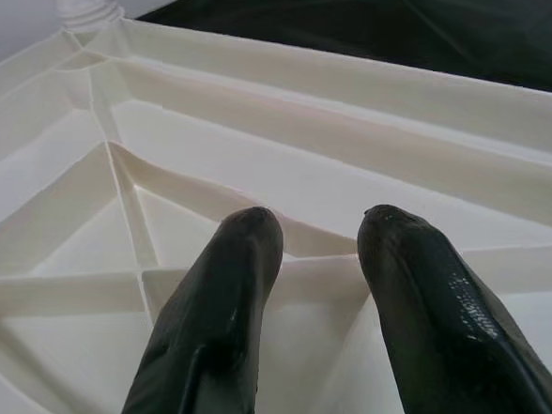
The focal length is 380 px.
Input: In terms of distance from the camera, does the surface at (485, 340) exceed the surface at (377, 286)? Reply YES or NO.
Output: NO
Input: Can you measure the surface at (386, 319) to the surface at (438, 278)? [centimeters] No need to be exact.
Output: 2 centimetres
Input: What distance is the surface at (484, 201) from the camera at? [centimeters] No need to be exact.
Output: 15 centimetres
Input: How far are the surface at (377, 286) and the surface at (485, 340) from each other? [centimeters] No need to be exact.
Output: 3 centimetres
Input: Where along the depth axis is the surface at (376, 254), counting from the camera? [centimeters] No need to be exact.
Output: 8 centimetres
